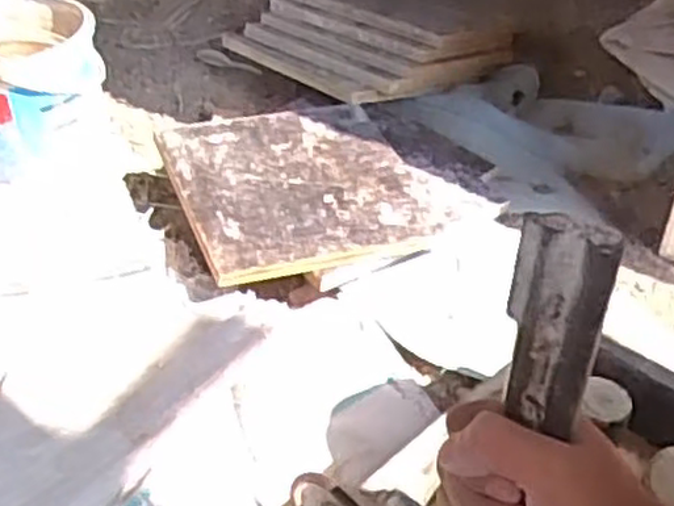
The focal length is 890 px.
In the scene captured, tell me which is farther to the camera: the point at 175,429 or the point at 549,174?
the point at 549,174

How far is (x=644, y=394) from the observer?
66.5 centimetres

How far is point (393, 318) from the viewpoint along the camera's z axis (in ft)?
2.74

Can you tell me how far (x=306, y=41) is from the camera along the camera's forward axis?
108.8 centimetres

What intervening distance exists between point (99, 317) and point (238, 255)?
5.66 inches

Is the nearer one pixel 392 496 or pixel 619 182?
pixel 392 496

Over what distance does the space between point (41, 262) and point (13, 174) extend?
0.11m

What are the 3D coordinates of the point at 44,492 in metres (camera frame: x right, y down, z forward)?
(-0.220, 0.179, 0.662)

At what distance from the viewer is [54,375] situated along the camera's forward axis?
0.76 m

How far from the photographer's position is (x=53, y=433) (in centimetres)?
70.6

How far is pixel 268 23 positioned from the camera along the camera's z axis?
1.11 meters

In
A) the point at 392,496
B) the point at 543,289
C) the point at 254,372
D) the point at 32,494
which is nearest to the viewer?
the point at 543,289

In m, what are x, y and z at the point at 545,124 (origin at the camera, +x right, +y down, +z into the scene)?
(0.262, -0.162, 1.121)

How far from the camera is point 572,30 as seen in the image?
1.35m

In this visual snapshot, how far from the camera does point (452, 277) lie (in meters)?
0.88

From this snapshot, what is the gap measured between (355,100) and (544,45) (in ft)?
1.42

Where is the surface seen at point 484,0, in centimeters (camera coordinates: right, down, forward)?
(23.3, -39.9, 140.3)

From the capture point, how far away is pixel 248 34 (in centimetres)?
110.4

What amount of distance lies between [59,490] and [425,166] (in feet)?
1.66

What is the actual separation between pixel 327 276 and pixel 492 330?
16.2 cm

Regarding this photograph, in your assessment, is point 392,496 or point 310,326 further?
point 310,326

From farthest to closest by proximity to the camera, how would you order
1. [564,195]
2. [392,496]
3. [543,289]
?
[564,195], [392,496], [543,289]

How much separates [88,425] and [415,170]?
1.420 ft
